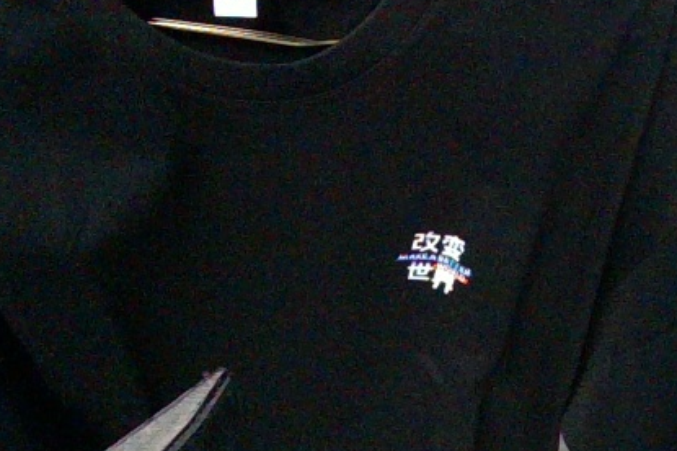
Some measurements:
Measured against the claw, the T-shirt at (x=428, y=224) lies left.
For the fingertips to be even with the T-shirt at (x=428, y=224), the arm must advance 0.217 m.
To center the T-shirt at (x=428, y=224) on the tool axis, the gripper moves 0.014 m left and 0.074 m down.
